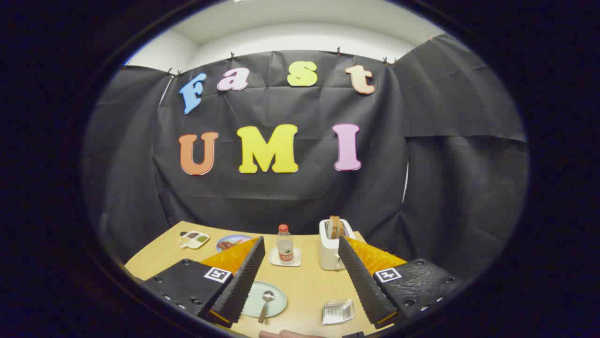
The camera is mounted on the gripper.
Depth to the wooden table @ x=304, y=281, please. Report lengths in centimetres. Maybe 40.2 centimetres.
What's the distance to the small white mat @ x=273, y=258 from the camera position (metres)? Its depth is about 0.542 metres.
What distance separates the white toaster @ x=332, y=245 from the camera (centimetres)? Depth: 43.5 centimetres.
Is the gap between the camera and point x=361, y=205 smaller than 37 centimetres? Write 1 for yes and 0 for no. 0
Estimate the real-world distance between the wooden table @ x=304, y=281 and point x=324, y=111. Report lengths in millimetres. Looks like 963 millimetres.
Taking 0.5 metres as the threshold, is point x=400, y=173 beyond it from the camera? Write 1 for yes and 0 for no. 1
